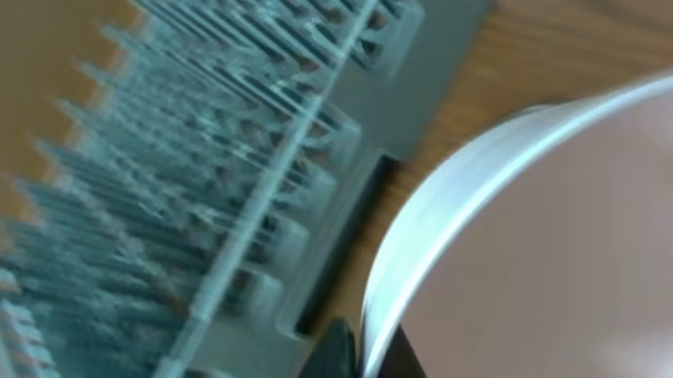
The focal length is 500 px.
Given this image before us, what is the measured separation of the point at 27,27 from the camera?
736mm

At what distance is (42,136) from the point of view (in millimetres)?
791

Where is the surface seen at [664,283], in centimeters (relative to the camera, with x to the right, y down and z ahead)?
(7.7, 2.2, 11.4)

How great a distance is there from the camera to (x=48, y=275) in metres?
0.566

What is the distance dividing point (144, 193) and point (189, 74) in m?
0.148

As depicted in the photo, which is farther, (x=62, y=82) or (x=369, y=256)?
(x=62, y=82)

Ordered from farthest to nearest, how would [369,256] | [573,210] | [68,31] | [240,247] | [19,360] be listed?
[68,31] > [19,360] > [369,256] > [240,247] > [573,210]

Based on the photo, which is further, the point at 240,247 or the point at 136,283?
the point at 136,283

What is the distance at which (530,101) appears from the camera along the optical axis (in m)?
0.339

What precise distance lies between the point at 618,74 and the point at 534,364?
256mm

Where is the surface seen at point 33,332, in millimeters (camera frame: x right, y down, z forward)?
(-303, 143, 513)

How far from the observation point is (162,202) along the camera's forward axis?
54.7 centimetres

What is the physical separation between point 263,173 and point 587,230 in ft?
1.212

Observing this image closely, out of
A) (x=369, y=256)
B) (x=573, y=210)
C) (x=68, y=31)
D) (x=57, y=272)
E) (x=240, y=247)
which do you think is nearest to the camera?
(x=573, y=210)

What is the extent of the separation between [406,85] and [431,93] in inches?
1.11

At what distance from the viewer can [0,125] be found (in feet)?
2.477

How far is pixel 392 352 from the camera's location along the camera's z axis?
0.259 ft

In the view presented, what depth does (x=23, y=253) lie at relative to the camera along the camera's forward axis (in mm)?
576

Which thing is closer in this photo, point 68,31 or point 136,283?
point 136,283

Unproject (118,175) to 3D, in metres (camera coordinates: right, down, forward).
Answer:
(-0.265, -0.017, 0.619)

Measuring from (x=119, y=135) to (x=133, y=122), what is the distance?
31 mm

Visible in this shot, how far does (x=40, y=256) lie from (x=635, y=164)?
2.046ft

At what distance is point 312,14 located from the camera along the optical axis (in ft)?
1.509
